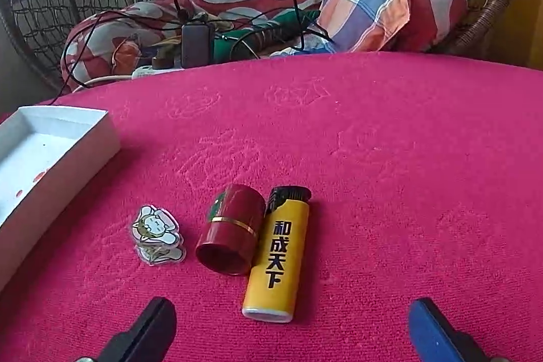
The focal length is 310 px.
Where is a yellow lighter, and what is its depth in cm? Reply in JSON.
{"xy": [270, 295], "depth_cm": 13.6}
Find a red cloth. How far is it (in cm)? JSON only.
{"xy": [442, 181], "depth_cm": 18.9}
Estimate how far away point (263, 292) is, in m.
0.138
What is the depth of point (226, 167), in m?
0.220
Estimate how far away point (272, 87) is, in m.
0.300
